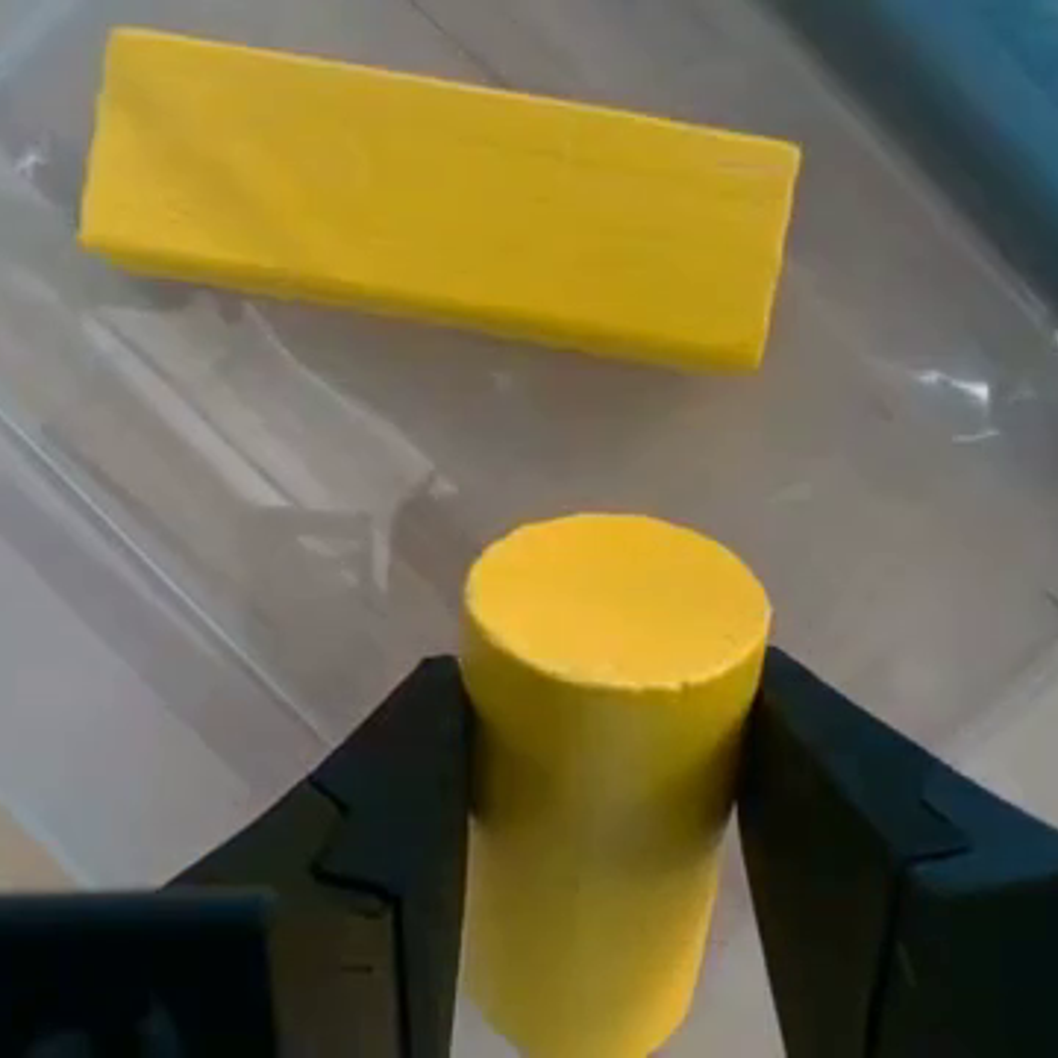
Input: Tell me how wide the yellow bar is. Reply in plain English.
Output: I'd put it at 30 mm.
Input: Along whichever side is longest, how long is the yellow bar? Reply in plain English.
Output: Estimated 90 mm.
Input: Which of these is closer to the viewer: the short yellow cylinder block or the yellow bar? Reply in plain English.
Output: The short yellow cylinder block is closer.
